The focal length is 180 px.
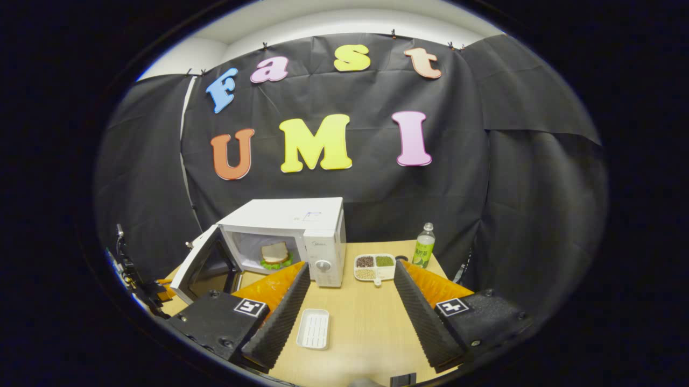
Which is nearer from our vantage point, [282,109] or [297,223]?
[297,223]

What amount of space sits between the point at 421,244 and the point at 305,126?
77.8 cm

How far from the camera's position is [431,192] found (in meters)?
0.793

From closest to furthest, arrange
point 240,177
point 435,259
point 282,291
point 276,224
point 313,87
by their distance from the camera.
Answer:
point 282,291
point 276,224
point 435,259
point 313,87
point 240,177

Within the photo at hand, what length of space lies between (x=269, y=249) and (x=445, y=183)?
871 millimetres

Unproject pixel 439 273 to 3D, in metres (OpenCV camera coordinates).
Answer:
(0.334, 0.313, 0.504)

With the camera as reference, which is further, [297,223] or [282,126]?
[282,126]

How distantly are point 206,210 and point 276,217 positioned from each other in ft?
2.798

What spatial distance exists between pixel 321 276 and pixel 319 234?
178mm

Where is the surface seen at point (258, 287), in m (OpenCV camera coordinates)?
(-0.060, 0.069, 0.091)

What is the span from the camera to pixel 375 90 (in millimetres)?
691

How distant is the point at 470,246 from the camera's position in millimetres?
853

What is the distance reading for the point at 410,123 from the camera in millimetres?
713

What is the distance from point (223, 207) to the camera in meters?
0.908

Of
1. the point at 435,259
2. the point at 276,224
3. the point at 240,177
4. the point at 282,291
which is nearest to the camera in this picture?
the point at 282,291

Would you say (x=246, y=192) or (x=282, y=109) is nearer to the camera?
(x=282, y=109)

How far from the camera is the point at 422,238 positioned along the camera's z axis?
1.652 ft

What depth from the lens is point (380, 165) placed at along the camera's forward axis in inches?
31.29

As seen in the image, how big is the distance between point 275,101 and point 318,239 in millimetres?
822

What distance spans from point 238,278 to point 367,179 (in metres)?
0.752

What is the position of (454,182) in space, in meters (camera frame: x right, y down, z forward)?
(0.541, -0.087, 0.755)

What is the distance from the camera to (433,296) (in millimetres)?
80

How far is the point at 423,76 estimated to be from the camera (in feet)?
2.009
